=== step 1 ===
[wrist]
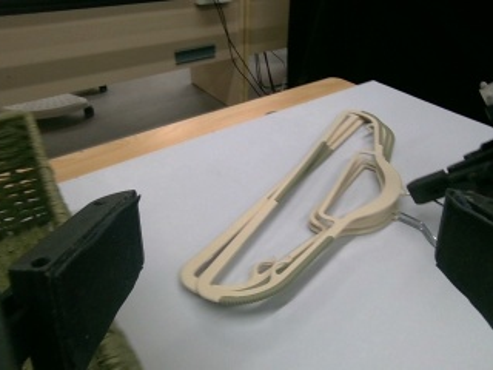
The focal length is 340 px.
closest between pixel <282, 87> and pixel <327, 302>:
Pixel <327, 302>
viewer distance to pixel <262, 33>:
168 centimeters
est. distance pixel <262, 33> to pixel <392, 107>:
127 centimeters
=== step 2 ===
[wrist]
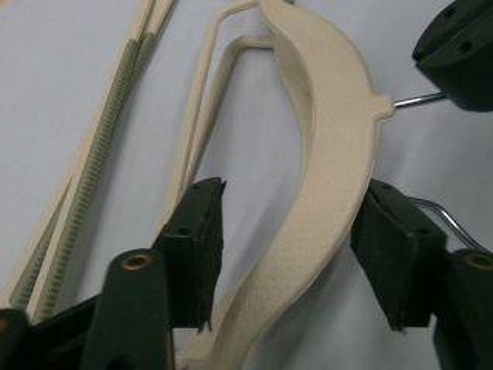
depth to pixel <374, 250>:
8 centimeters
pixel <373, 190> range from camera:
9 centimeters
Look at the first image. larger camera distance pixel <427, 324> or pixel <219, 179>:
Pixel <219, 179>
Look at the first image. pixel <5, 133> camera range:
30 centimeters
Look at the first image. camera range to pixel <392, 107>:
59 centimeters
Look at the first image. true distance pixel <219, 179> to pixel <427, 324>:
27 centimeters
